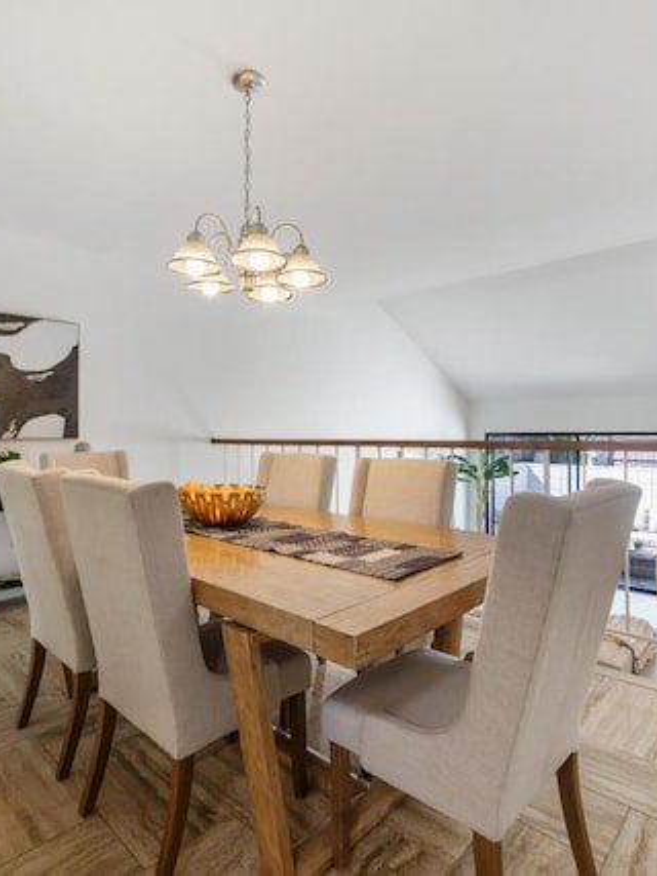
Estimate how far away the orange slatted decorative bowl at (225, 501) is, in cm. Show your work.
Endpoints: (178, 497), (262, 502)
Real span ≈ 30.4 cm
Apparent span = sqrt((262 - 178)^2 + (502 - 497)^2) = 84 px
Focal length ≈ 560 px
Distance from the camera = focal length * real span / apparent span = 560 * 30.4 / 84 = 202.7 cm
